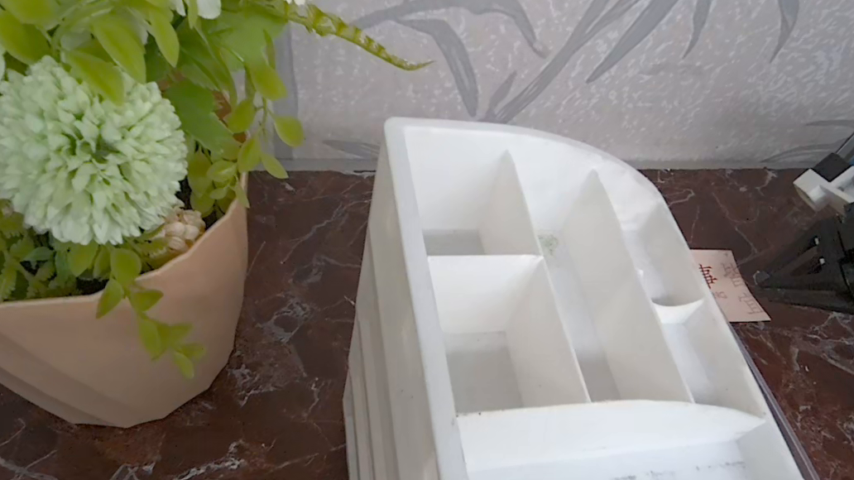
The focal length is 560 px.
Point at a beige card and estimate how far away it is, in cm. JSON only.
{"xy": [740, 295], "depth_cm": 62.3}
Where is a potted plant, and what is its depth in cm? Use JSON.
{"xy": [33, 108], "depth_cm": 18.3}
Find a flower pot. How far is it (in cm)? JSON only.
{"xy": [66, 357], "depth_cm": 29.2}
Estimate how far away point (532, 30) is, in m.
0.571
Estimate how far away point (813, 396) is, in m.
0.567
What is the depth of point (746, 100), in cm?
72.1
